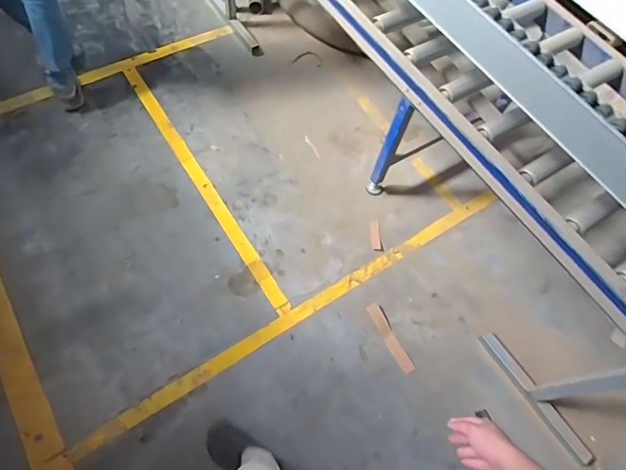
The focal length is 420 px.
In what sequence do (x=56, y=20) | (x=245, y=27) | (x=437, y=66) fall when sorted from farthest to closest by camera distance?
(x=245, y=27), (x=437, y=66), (x=56, y=20)

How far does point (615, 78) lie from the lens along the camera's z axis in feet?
4.72

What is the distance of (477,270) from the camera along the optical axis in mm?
1656

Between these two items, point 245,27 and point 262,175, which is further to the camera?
point 245,27

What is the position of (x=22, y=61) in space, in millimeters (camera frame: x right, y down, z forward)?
(-1485, -883, 2127)

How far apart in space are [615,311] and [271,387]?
1.02 m

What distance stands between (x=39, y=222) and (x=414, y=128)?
163.8cm

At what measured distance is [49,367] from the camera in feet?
4.63

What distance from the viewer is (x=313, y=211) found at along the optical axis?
5.752 feet

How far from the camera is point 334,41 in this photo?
7.627ft

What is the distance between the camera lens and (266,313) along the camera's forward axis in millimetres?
1540

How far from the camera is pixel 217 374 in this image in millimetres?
1427

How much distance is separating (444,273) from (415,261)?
120mm

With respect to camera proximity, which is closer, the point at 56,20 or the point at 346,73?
the point at 56,20

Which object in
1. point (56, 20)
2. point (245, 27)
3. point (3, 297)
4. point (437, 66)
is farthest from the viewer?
point (245, 27)

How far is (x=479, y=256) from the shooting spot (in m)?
1.65

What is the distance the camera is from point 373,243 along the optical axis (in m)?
1.71

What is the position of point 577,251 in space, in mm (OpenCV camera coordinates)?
(665, 42, 1065)

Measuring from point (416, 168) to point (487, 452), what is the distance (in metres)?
1.47

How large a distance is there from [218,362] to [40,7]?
1487mm

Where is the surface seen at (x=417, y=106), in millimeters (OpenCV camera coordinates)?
(330, -406, 1332)

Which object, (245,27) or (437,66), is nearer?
(437,66)

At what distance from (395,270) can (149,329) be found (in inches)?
37.24
